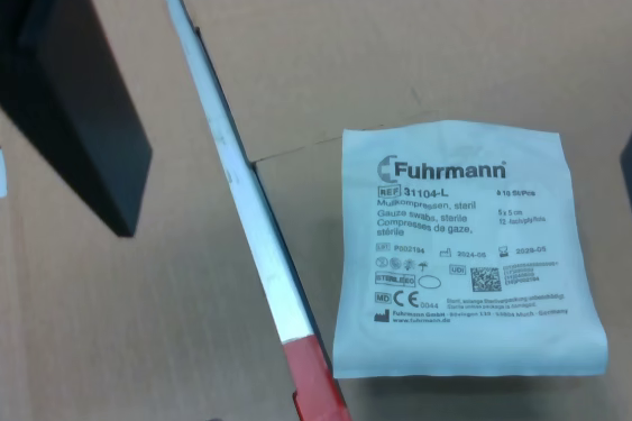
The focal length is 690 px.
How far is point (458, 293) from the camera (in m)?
0.196
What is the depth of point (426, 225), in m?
0.209
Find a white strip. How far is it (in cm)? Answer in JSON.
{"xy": [287, 310], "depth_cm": 23.0}
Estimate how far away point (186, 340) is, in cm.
22.4
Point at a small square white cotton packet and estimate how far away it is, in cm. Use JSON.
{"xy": [465, 282], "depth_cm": 19.8}
